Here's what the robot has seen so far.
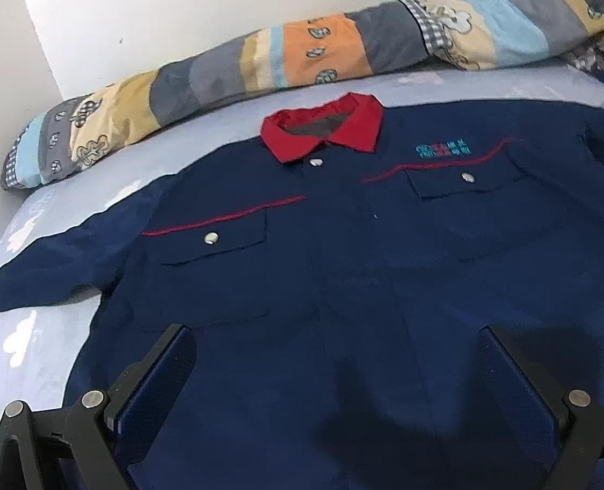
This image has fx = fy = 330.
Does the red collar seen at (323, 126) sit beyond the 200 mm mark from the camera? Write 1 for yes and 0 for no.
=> 1
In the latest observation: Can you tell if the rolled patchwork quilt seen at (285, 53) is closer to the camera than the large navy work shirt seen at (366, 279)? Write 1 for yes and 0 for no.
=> 0
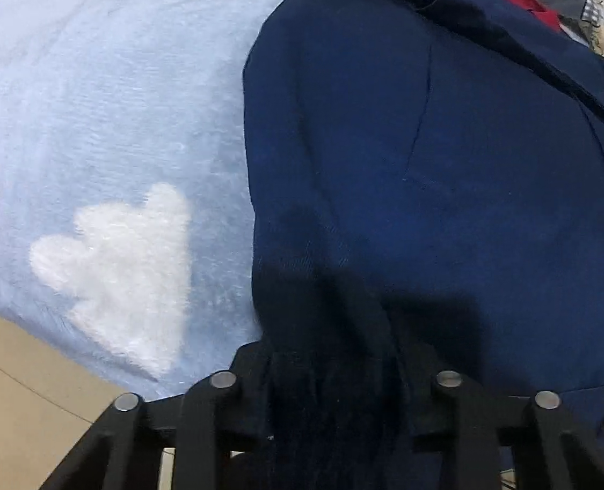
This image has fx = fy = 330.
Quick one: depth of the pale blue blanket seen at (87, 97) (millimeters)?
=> approx. 137 mm
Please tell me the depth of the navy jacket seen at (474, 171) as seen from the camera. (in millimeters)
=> approx. 143 mm
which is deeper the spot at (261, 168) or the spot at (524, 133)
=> the spot at (524, 133)
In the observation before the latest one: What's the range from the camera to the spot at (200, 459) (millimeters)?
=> approx. 192 mm
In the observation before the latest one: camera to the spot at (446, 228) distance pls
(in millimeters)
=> approx. 282 mm
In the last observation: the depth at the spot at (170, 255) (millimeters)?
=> approx. 116 mm
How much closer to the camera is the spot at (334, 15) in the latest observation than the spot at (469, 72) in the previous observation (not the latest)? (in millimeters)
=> 379 mm
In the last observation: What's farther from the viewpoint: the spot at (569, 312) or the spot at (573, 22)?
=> the spot at (573, 22)
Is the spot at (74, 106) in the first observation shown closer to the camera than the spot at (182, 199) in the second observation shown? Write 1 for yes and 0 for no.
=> 0
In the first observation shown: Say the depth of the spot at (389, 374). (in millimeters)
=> approx. 205 mm
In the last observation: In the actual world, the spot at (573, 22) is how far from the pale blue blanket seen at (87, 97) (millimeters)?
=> approx. 944 mm
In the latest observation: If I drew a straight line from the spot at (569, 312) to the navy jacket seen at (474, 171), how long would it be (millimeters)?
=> approx. 88 mm
